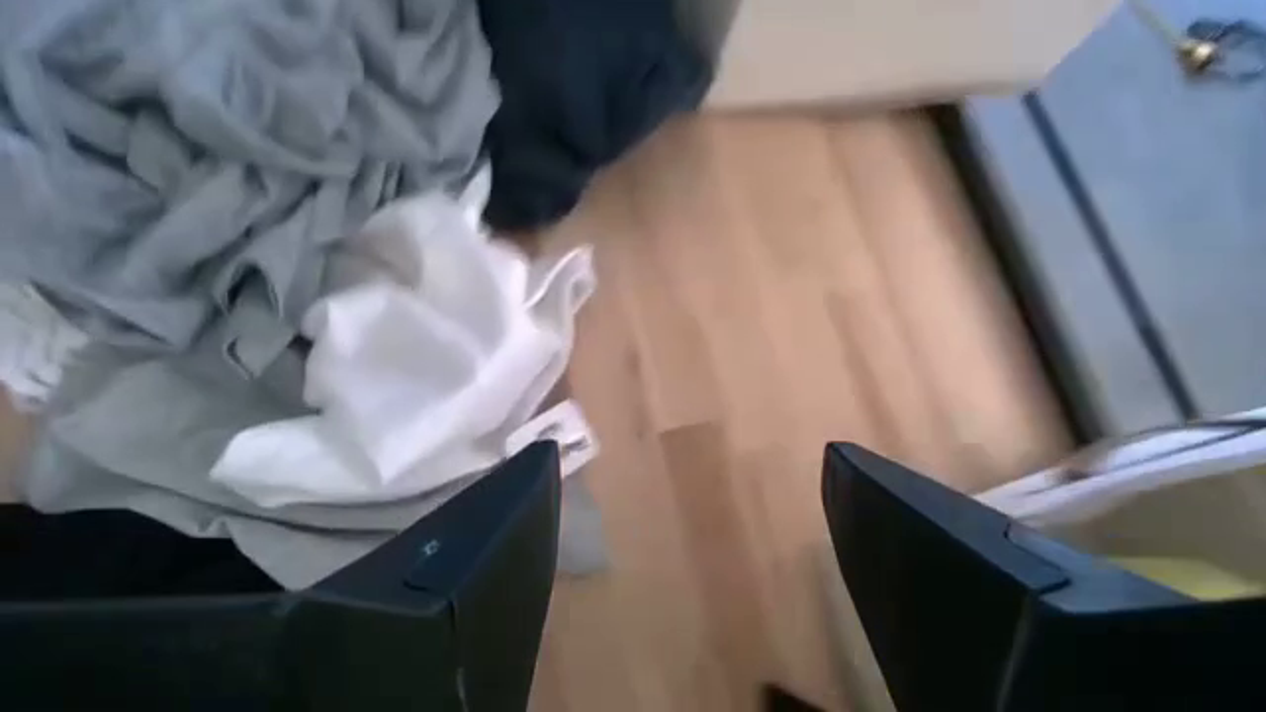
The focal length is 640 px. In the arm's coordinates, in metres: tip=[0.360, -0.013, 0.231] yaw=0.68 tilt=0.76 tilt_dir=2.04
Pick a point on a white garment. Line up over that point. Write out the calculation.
White garment: pixel (438, 325)
Spot straight below the gripper: (571, 564)
Error right in the image ≈ -0.071 m
Error up in the image ≈ 0.096 m
Image right, in the arm's axes = (cos(yaw), sin(yaw)) = (cos(0.68), sin(0.68)) = (0.778, 0.629)
Image up, in the arm's axes = (-sin(yaw), cos(yaw)) = (-0.629, 0.778)
Move = error right × image right + error up × image up = -0.071 × (0.778, 0.629) + 0.096 × (-0.629, 0.778) = (-0.116, 0.030) m
Target = tip + move = (0.360, -0.013) + (-0.116, 0.030) = (0.244, 0.017) m
Distance to move = √((-0.116)² + 0.030²) = 0.120 m
Already lined up (within 0.02 m)? 0.120 ≥ 0.02, so no
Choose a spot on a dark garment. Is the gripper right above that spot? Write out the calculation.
Dark garment: pixel (600, 68)
Spot straight below the gripper: (571, 564)
Error right in the image ≈ -0.004 m
Error up in the image ≈ 0.262 m
Image right, in the arm's axes = (cos(yaw), sin(yaw)) = (cos(0.68), sin(0.68)) = (0.778, 0.629)
Image up, in the arm's axes = (-sin(yaw), cos(yaw)) = (-0.629, 0.778)
Move = error right × image right + error up × image up = -0.004 × (0.778, 0.629) + 0.262 × (-0.629, 0.778) = (-0.168, 0.201) m
Target = tip + move = (0.360, -0.013) + (-0.168, 0.201) = (0.192, 0.188) m
Distance to move = √((-0.168)² + 0.201²) = 0.262 m
Lined up (within 0.02 m)? 0.262 ≥ 0.02, so no
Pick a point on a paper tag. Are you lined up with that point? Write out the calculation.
Paper tag: pixel (578, 447)
Spot straight below the gripper: (571, 564)
Error right in the image ≈ 0.000 m
Error up in the image ≈ 0.059 m
Image right, in the arm's axes = (cos(yaw), sin(yaw)) = (cos(0.68), sin(0.68)) = (0.778, 0.629)
Image up, in the arm's axes = (-sin(yaw), cos(yaw)) = (-0.629, 0.778)
Move = error right × image right + error up × image up = 0.000 × (0.778, 0.629) + 0.059 × (-0.629, 0.778) = (-0.037, 0.046) m
Target = tip + move = (0.360, -0.013) + (-0.037, 0.046) = (0.323, 0.033) m
Distance to move = √((-0.037)² + 0.046²) = 0.059 m
Lined up (within 0.02 m)? 0.059 ≥ 0.02, so no
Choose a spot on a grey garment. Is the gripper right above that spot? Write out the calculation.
Grey garment: pixel (222, 121)
Spot straight below the gripper: (571, 564)
Error right in the image ≈ -0.170 m
Error up in the image ≈ 0.173 m
Image right, in the arm's axes = (cos(yaw), sin(yaw)) = (cos(0.68), sin(0.68)) = (0.778, 0.629)
Image up, in the arm's axes = (-sin(yaw), cos(yaw)) = (-0.629, 0.778)
Move = error right × image right + error up × image up = -0.170 × (0.778, 0.629) + 0.173 × (-0.629, 0.778) = (-0.241, 0.028) m
Target = tip + move = (0.360, -0.013) + (-0.241, 0.028) = (0.119, 0.015) m
Distance to move = √((-0.241)² + 0.028²) = 0.243 m
Lined up (within 0.02 m)? 0.243 ≥ 0.02, so no
